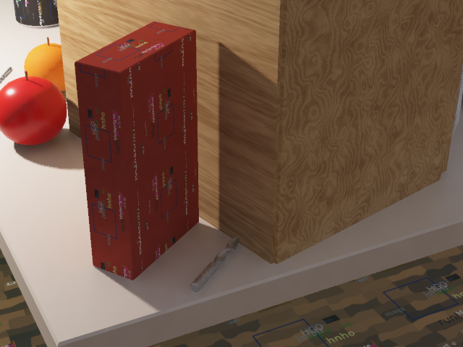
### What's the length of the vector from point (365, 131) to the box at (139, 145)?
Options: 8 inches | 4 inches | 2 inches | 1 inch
8 inches

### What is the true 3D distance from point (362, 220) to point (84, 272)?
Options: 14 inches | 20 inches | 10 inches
10 inches

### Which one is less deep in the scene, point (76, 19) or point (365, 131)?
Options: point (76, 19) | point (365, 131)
point (365, 131)

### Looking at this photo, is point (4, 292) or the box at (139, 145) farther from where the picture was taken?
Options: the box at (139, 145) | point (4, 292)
point (4, 292)

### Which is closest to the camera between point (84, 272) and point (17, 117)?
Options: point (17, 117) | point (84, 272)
point (84, 272)

